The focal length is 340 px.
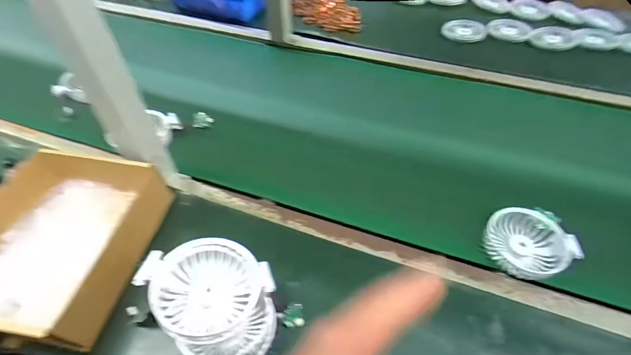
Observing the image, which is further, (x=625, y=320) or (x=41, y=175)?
(x=41, y=175)

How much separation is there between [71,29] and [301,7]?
2.005 ft

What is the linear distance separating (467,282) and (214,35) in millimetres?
729

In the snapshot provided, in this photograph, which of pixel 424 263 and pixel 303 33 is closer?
pixel 424 263

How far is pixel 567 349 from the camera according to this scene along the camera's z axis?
0.35m

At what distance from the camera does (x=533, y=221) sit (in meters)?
0.44

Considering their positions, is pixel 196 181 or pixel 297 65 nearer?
pixel 196 181

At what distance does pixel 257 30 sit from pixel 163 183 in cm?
49.9

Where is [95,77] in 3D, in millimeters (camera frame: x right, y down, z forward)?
(-224, -101, 347)

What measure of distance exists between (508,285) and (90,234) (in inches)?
20.23

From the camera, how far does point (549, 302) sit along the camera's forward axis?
1.274 ft

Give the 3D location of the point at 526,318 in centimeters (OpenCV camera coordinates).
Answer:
(22.3, 15.0, 36.0)

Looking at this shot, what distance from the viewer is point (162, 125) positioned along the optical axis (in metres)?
0.55

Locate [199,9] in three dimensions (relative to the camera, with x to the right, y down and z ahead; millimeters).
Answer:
(-284, -411, 832)

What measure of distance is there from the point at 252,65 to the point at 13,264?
60.1cm

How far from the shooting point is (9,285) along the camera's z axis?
1.249 feet

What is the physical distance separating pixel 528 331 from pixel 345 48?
64.3cm

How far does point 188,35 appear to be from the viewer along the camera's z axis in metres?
0.79

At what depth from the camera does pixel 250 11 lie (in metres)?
0.79

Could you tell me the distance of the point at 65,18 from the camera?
295 millimetres

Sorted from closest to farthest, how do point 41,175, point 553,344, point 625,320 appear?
point 553,344
point 625,320
point 41,175

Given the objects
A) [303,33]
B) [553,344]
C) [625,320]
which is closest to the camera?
[553,344]

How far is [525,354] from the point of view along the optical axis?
0.35m
